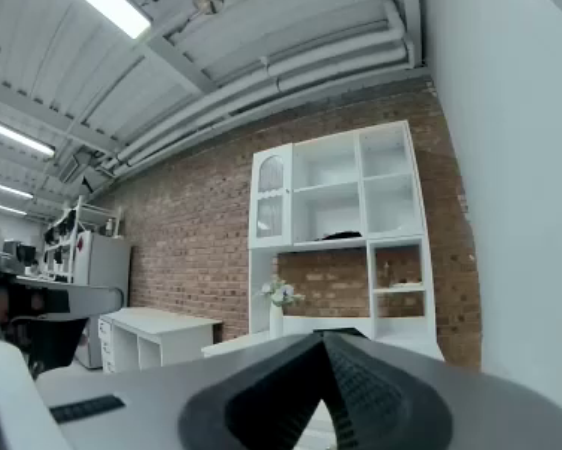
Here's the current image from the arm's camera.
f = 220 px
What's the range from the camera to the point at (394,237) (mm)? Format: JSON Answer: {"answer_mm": 960}
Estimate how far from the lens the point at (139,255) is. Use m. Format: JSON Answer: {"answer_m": 2.592}
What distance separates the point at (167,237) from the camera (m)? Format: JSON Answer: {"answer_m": 2.333}
